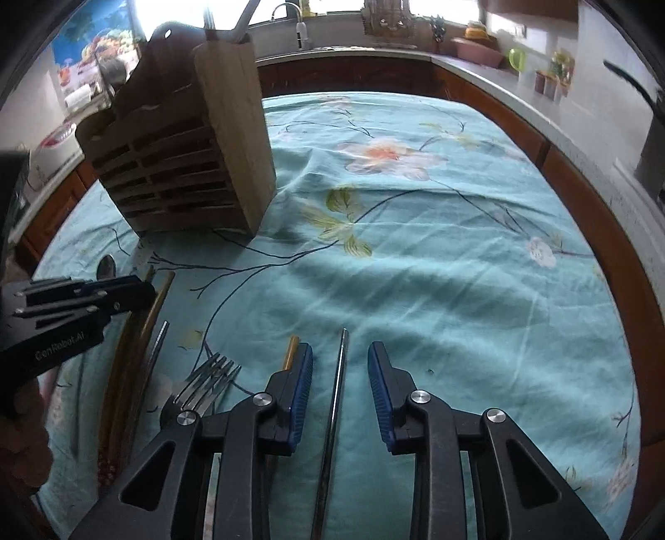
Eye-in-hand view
More than 60 mm between the camera and the spot at (170,167)? True or false?

True

Does the metal chopstick at (339,394) sit beyond the 200 mm mark from the camera? True or false?

False

camera to the spot at (402,441) longer than camera to the spot at (141,149)? True or false?

False

